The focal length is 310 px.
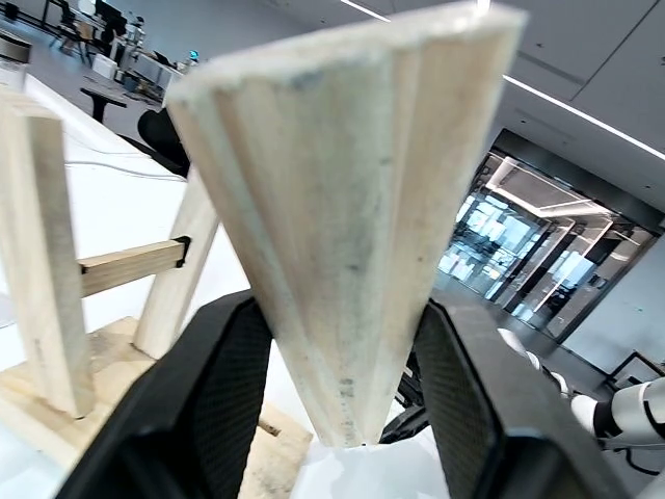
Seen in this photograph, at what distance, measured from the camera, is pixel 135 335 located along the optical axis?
0.299m

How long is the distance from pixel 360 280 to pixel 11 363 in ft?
1.167

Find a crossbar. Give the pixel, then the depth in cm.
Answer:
(130, 266), 22.9 cm

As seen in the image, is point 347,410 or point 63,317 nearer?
point 347,410

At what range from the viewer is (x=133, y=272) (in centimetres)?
23.4

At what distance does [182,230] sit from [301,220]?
10.34 inches

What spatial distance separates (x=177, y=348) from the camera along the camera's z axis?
0.204ft

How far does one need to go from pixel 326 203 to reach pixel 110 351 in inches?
12.64

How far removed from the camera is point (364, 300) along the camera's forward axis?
0.071 m

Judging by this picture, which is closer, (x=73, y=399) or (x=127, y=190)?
(x=73, y=399)

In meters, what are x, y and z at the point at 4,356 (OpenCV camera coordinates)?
(-0.289, 0.073, 0.267)

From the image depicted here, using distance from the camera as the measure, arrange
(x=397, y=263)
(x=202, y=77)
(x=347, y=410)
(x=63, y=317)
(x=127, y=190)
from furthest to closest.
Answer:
(x=127, y=190) → (x=63, y=317) → (x=347, y=410) → (x=397, y=263) → (x=202, y=77)

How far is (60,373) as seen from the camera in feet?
0.653

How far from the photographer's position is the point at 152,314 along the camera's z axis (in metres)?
0.289

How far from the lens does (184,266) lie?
28.4 cm

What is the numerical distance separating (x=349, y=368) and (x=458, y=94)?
0.070 meters

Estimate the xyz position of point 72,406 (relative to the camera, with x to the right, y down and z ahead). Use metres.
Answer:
(-0.183, 0.093, 0.214)

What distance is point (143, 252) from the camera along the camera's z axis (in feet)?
0.776
